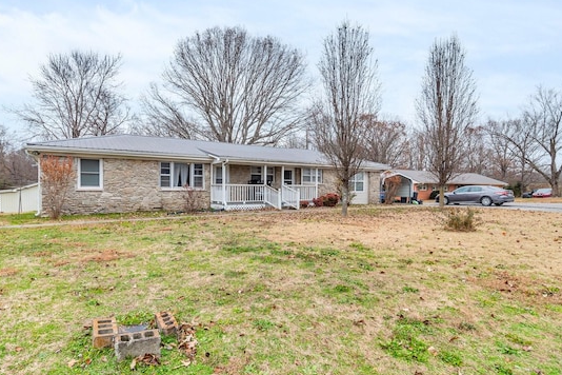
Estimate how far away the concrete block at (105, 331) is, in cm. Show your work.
Endpoints: (104, 318), (104, 348)
Physical size ≈ 26.1 cm
Apparent size = 348 − 318 = 30 px
Focal length ≈ 330 px
Depth = focal length × physical size / apparent size = 330 × 26.1 / 30 = 287.1 cm
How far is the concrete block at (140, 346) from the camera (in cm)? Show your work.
Endpoints: (113, 347), (161, 341)
Physical size ≈ 38.4 cm
Apparent size = √((161 − 113)² + (347 − 341)²) = 48 px
Depth = focal length × physical size / apparent size = 330 × 38.4 / 48 = 264.0 cm
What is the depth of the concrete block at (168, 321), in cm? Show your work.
Endpoints: (155, 323), (178, 323)
Physical size ≈ 21.5 cm
Apparent size = 178 − 155 = 23 px
Depth = focal length × physical size / apparent size = 330 × 21.5 / 23 = 308.5 cm
